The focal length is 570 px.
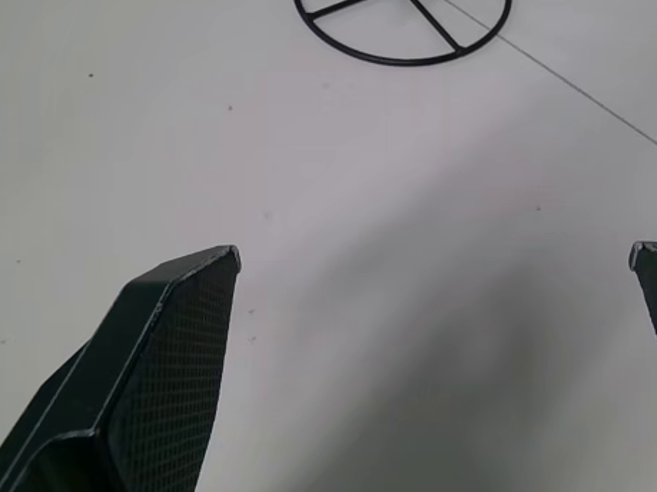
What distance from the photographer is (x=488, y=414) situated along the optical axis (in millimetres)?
205

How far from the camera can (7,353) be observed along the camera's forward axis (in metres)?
0.221

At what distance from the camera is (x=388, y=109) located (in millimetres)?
284

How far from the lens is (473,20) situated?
1.032 ft

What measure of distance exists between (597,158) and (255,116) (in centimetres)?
17.0

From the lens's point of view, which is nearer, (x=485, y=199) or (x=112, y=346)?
(x=112, y=346)

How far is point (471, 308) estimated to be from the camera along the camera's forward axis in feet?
0.746

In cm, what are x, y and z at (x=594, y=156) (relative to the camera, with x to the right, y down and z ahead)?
(13.0, -4.4, 26.9)

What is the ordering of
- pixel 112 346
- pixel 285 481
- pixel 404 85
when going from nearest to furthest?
pixel 112 346
pixel 285 481
pixel 404 85

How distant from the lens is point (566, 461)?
0.191 meters

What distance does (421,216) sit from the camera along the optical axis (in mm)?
251

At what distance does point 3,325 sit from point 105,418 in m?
0.198

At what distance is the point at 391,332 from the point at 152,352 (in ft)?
0.534

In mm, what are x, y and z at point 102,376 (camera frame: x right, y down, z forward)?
(-25, 14, 63)

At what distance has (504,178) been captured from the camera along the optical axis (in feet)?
0.859

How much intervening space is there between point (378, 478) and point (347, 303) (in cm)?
6.7

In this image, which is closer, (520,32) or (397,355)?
(397,355)

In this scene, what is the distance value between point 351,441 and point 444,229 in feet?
0.323

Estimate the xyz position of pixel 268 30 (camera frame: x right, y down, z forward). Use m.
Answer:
(-0.033, -0.120, 0.313)

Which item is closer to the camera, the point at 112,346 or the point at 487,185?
the point at 112,346

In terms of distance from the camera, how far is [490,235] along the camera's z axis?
0.805 ft

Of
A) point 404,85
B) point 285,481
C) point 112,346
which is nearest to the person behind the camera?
point 112,346

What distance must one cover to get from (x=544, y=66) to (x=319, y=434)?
0.227 metres
